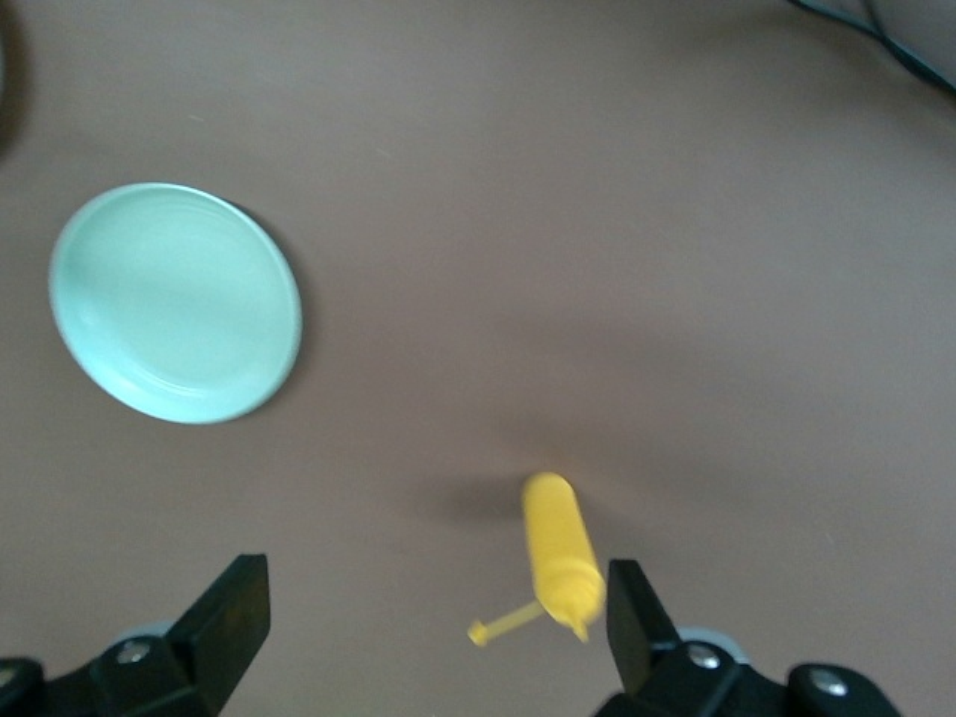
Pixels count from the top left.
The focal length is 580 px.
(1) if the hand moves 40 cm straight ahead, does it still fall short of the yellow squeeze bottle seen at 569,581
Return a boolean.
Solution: False
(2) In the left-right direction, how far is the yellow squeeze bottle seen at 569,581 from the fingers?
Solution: 7.4 cm to the right.
